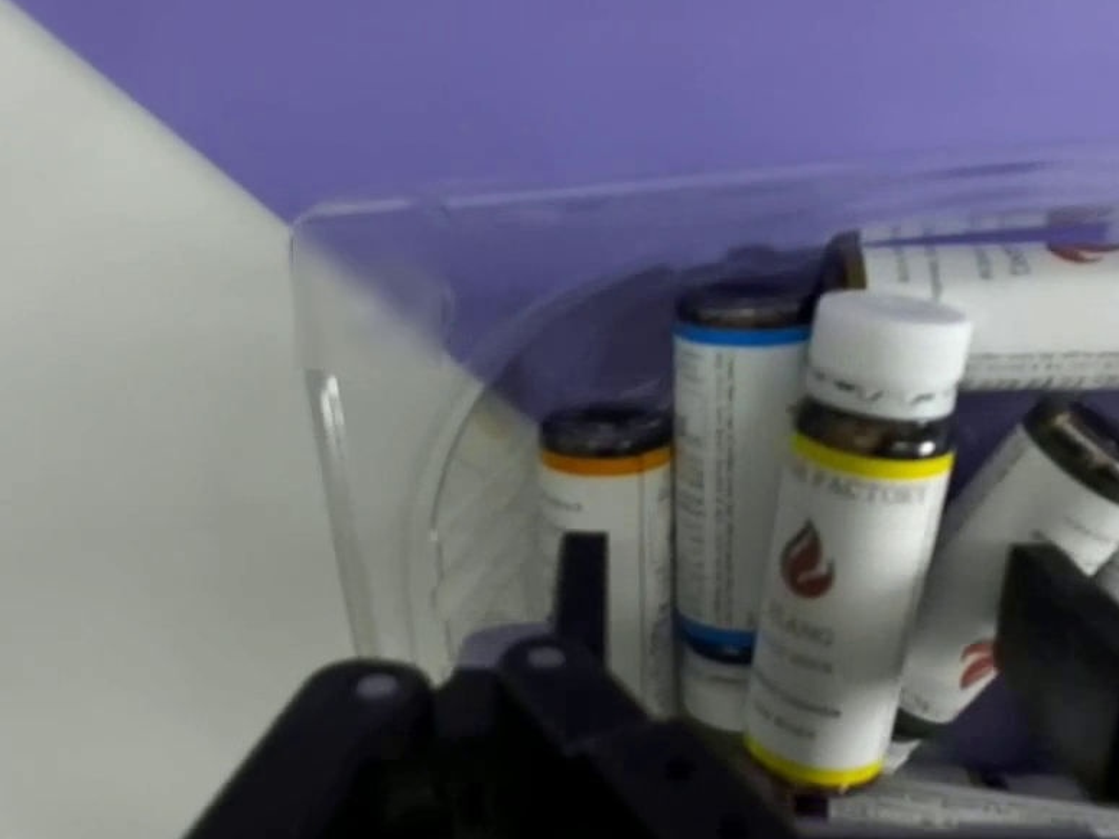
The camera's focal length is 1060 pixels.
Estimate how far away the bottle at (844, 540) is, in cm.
15.4
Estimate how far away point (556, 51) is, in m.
0.18
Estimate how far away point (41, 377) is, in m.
0.21
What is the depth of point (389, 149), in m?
0.18
